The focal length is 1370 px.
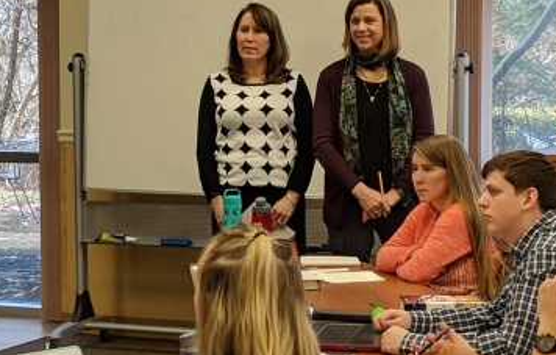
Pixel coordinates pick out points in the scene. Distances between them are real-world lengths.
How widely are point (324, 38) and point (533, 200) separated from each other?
3.26 m

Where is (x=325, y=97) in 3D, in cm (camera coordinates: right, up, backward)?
(19, 32, -551)

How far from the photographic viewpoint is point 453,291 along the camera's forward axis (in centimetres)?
436

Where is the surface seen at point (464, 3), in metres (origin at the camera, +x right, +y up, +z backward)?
(0.96, 0.89, -7.18)

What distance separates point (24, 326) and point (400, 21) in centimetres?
279

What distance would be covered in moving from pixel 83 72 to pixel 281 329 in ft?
16.5

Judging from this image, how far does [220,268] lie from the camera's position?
7.30 feet

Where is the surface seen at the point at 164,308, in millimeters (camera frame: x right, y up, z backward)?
(-612, -711, -7379)

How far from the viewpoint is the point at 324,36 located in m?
6.66

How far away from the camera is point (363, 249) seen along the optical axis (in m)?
5.49

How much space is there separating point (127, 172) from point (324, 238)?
106 centimetres

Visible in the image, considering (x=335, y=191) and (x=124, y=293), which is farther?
(x=124, y=293)

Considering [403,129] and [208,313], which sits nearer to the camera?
[208,313]

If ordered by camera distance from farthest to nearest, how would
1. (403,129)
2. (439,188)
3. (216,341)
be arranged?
(403,129) → (439,188) → (216,341)

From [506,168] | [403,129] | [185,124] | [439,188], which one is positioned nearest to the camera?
[506,168]

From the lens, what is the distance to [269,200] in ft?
18.1

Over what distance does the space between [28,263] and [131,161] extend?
140cm

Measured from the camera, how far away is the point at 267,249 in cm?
225

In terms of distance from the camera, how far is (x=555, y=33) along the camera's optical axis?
725 cm

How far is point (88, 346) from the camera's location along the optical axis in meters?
7.03

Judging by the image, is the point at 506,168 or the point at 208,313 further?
the point at 506,168

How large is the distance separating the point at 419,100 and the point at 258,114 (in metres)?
0.64

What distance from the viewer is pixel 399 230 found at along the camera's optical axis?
482 centimetres
